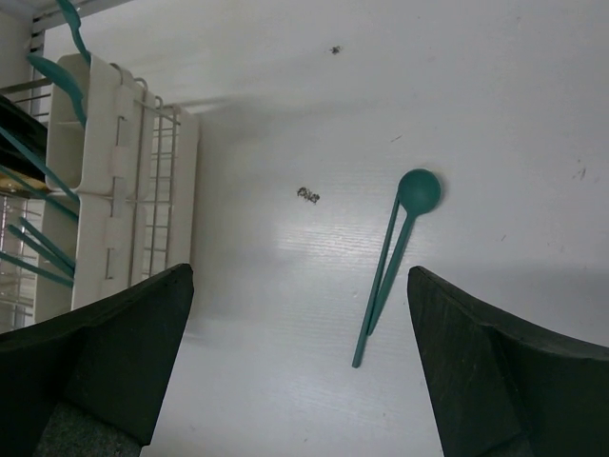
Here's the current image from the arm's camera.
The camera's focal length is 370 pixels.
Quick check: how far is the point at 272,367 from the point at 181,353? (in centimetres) 14 centimetres
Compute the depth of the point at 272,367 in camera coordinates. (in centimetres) 44 centimetres
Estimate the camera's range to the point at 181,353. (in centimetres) 50 centimetres
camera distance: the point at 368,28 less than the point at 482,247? Nope
